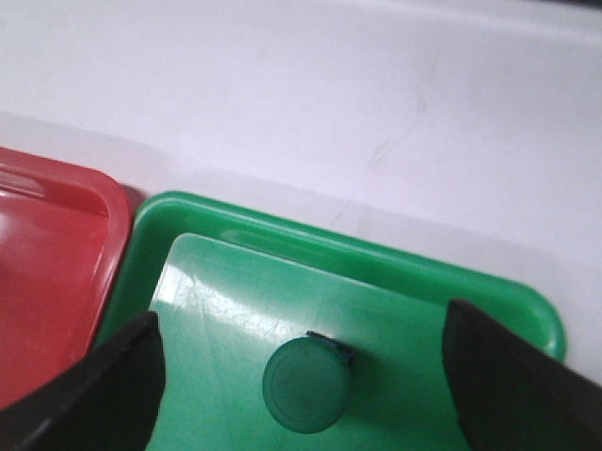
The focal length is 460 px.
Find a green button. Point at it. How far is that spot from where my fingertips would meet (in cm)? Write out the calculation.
Where the fingertips would meet: pixel (310, 341), depth ~ 11.7 cm
Green button: pixel (308, 373), depth ~ 19.5 cm
Ahead = object depth - fingertip depth = 19.5 - 11.7 = 7.8 cm
Right of the fingertips ~ 0.1 cm
Down from the fingertips ~ 3.5 cm
Total distance = sqrt(ahead**2 + right**2 + down**2) = sqrt(7.8**2 + 0.1**2 + 3.5**2) = 8.5 cm
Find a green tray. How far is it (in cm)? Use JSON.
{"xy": [237, 281], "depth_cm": 28.7}
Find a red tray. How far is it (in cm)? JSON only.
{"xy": [66, 216], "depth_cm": 30.9}
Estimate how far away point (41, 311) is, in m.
0.296
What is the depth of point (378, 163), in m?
0.295
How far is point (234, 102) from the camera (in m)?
0.318
